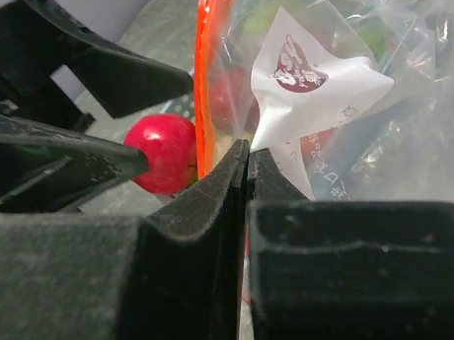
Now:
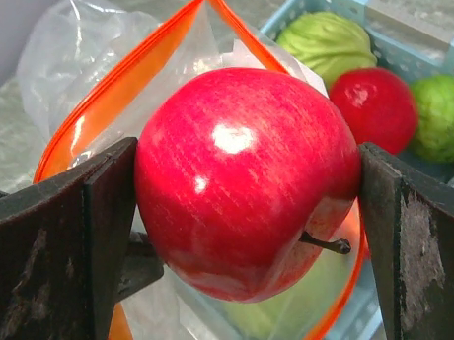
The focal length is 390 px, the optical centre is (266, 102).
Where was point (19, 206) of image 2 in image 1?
on the gripper
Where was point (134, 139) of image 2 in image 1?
moved
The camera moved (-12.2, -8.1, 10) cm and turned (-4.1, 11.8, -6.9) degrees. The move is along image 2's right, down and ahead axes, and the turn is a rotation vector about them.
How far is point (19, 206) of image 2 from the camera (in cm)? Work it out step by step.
Same point in image 1: it moves with the camera, so can't triangulate
Depth ≈ 8.3 cm
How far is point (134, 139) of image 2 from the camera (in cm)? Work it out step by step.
Same point in image 1: it moved, so can't triangulate
Depth ≈ 14.8 cm
